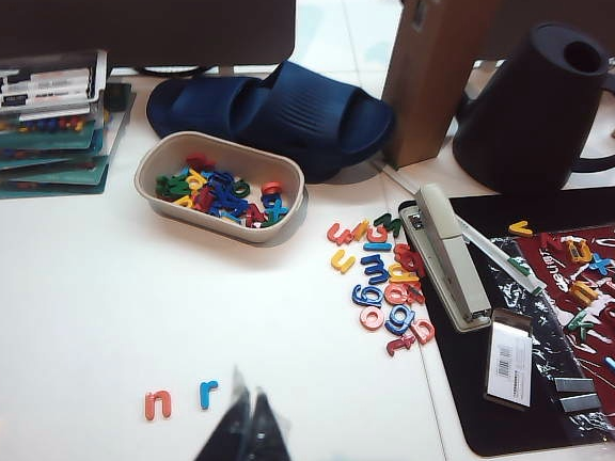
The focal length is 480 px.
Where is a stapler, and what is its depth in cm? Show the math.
Location: (431, 225)
Endpoints: (416, 194), (483, 327)
Apparent size = sqrt((483 - 416)^2 + (327 - 194)^2) = 149 px
Physical size ≈ 15.3 cm
Distance from the camera = focal length * physical size / apparent size = 480 * 15.3 / 149 = 49.3 cm
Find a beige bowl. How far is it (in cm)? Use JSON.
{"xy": [251, 164], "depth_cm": 59.2}
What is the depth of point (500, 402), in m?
0.449
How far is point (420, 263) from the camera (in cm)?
53.8
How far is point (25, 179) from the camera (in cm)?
58.8
